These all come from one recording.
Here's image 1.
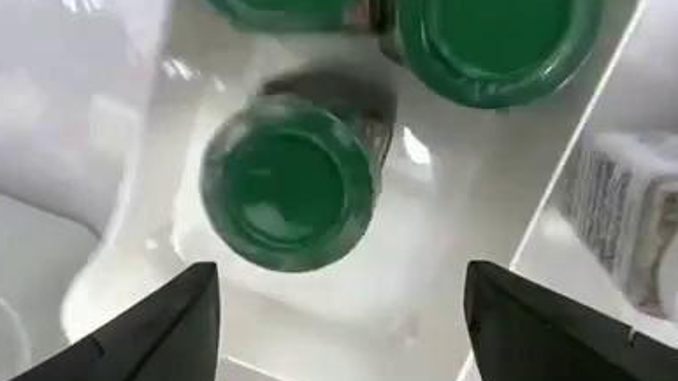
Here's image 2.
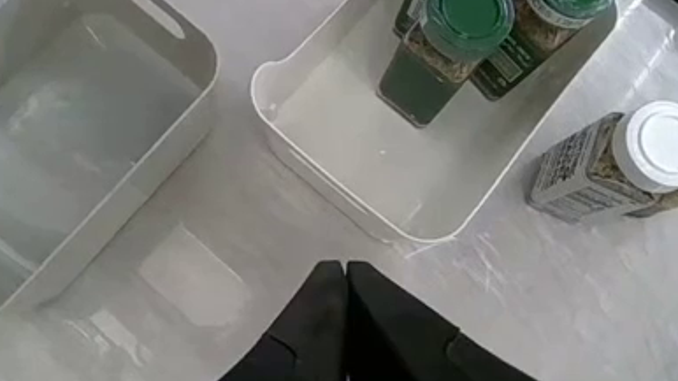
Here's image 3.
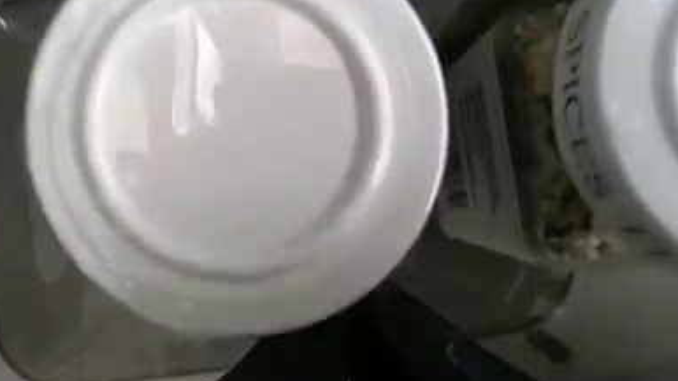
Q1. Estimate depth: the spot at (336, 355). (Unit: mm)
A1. approximately 69 mm

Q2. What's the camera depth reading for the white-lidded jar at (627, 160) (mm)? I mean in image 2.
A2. approximately 294 mm

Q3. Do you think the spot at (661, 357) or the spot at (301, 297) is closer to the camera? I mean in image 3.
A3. the spot at (301, 297)

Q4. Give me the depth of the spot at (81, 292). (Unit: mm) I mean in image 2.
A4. approximately 344 mm

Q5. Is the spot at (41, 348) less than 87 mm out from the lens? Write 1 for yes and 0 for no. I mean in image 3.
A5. 0

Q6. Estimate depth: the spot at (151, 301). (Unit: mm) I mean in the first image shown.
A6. approximately 85 mm

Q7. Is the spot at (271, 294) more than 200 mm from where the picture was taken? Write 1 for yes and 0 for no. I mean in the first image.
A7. 1

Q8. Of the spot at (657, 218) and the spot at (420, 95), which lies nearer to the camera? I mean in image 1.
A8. the spot at (657, 218)

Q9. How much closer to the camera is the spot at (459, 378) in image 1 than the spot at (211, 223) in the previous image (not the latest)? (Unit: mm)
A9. 179 mm

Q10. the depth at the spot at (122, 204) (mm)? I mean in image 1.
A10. approximately 211 mm

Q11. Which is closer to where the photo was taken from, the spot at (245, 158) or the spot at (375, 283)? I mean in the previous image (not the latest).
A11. the spot at (375, 283)

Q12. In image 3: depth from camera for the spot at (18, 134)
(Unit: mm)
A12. approximately 165 mm

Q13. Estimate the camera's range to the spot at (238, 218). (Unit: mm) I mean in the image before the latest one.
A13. approximately 366 mm

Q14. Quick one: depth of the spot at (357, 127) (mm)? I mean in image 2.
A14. approximately 386 mm

